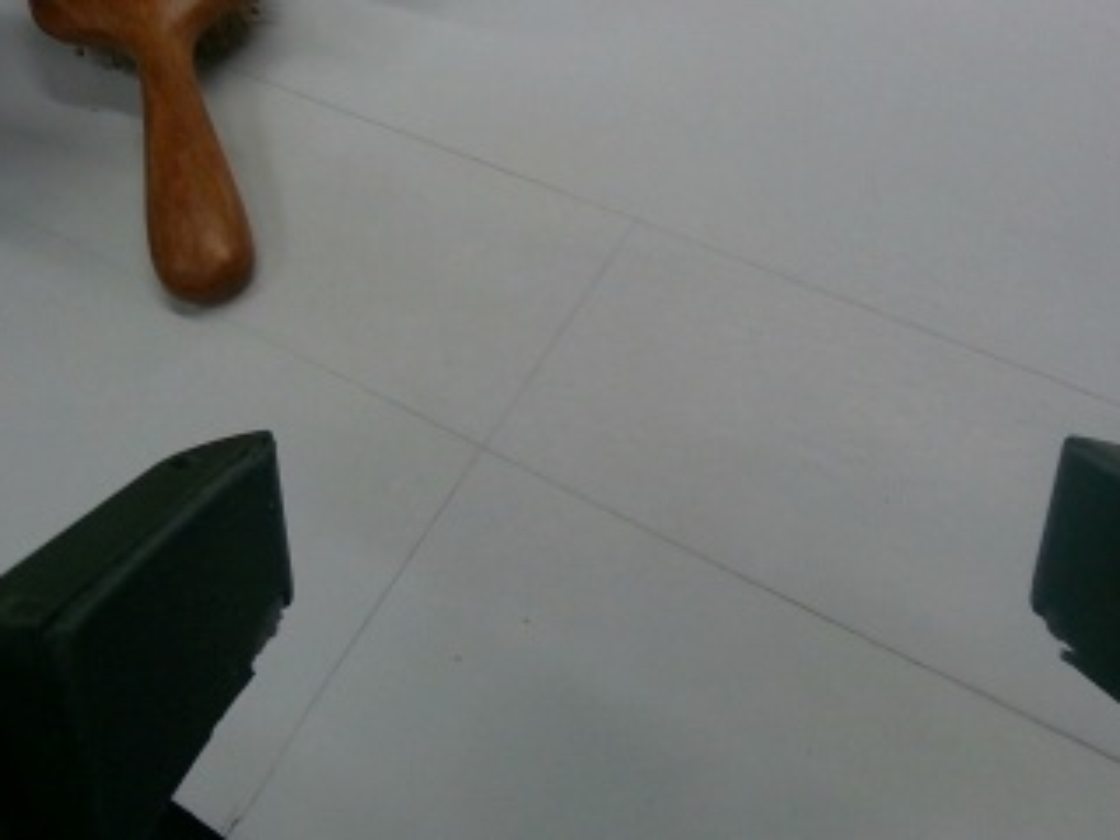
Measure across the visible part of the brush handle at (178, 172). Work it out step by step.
Actual span ~ 2.4 cm
Opposite edges: (147, 179), (226, 163)
Apparent span = sqrt((226 - 147)**2 + (179 - 163)**2) = 81 px
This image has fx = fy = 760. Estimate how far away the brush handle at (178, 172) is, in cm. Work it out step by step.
Depth = focal length * actual span / apparent span = 760 * 2.4 / 81 = 22.5 cm
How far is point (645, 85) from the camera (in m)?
0.276
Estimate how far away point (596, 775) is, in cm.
17.0
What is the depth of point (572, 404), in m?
0.215
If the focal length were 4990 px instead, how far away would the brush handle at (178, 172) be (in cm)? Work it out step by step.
Depth = focal length * actual span / apparent span = 4990 * 2.4 / 81 = 147.9 cm
